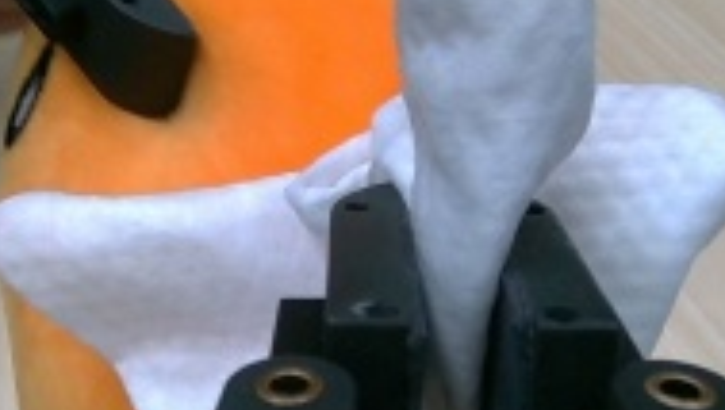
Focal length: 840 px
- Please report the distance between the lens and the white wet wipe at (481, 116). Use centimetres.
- 7.5 cm
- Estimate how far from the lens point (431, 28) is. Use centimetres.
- 7.5 cm
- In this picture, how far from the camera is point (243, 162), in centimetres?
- 12.6 cm
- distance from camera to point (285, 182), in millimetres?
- 104 mm
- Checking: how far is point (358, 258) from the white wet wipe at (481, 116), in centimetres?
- 1.8 cm
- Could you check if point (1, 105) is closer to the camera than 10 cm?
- no
